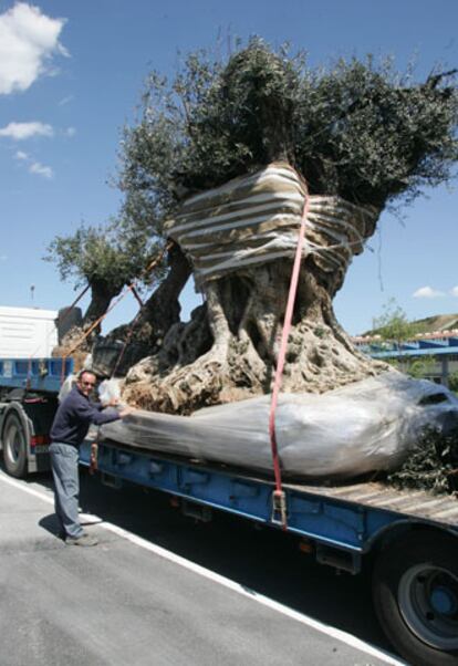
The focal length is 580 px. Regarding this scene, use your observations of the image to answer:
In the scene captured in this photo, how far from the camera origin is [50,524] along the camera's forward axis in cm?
657

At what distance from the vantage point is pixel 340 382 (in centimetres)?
561

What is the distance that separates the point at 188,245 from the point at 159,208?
6.14 ft

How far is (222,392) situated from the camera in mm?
5855

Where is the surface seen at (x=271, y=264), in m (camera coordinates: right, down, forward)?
(0.46, -0.73, 6.27)

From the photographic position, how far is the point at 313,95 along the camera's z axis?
256 inches

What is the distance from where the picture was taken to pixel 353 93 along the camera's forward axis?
6.62 m

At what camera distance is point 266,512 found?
14.6 ft

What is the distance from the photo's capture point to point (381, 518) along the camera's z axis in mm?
3609

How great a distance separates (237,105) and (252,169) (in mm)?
726

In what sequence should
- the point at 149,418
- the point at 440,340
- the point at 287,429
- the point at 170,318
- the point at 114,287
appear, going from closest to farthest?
the point at 287,429
the point at 149,418
the point at 170,318
the point at 114,287
the point at 440,340

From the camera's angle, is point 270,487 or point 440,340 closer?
point 270,487

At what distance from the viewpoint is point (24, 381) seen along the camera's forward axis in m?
9.09

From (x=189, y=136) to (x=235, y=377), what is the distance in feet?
9.58

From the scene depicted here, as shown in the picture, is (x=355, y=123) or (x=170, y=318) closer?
(x=355, y=123)

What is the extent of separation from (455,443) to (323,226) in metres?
2.80

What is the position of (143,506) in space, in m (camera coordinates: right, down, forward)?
(-1.10, 2.21, 7.47)

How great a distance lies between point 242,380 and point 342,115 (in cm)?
322

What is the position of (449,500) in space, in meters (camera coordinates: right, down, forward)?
(1.42, 1.08, 3.77)

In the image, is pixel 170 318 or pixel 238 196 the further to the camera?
pixel 170 318

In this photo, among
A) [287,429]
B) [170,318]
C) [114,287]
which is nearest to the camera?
[287,429]

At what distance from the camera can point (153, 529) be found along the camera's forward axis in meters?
6.50

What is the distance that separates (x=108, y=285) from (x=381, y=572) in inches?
335
